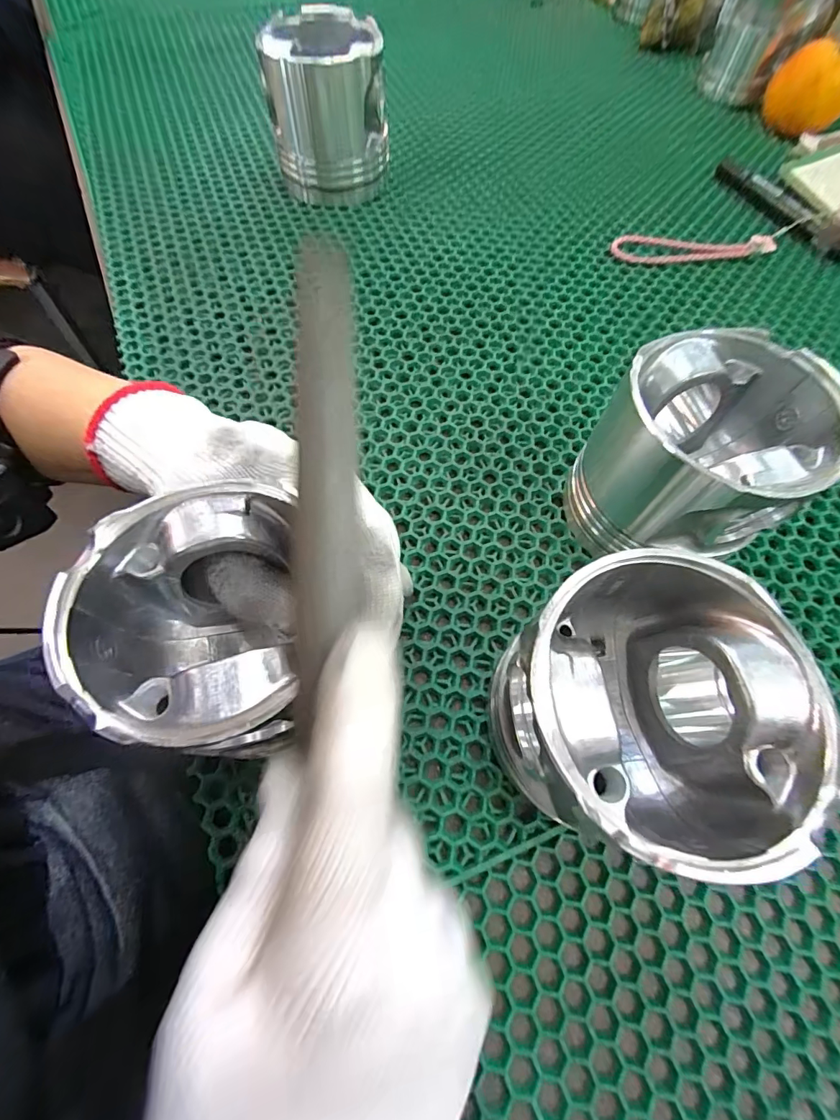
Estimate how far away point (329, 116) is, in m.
0.320
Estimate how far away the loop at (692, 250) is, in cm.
36.4
